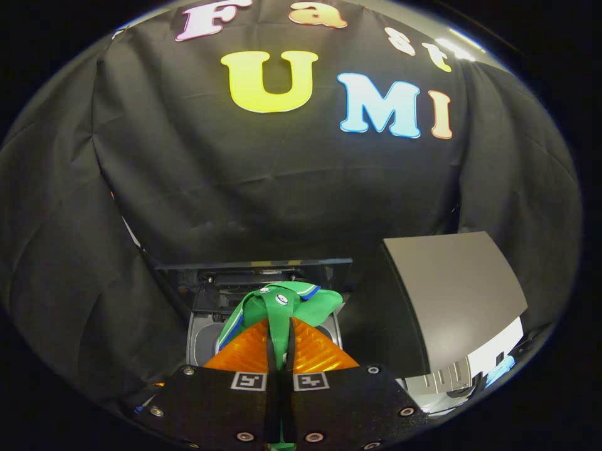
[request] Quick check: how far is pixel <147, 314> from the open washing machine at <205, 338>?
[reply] 460 mm
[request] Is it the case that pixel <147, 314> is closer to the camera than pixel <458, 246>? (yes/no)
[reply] no
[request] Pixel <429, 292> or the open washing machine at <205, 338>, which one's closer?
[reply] pixel <429, 292>
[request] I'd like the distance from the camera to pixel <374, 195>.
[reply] 881 mm
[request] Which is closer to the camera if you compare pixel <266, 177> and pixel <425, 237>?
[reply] pixel <425, 237>
